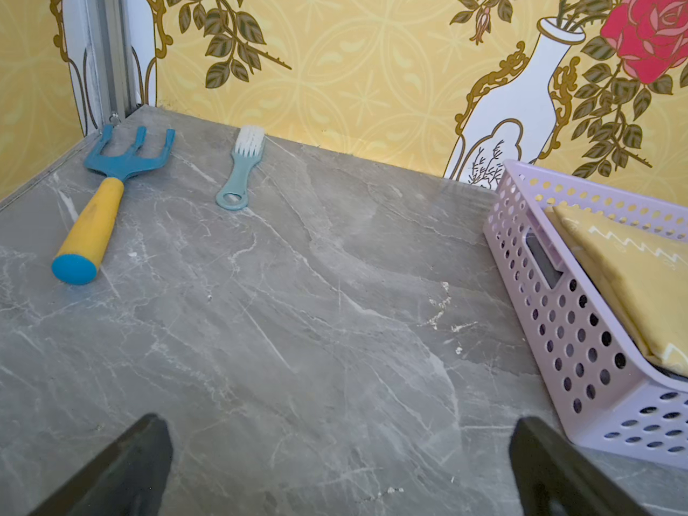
**Question:** Is 500 millimeters more than the distance from the fingertips to the basket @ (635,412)?
**Answer:** yep

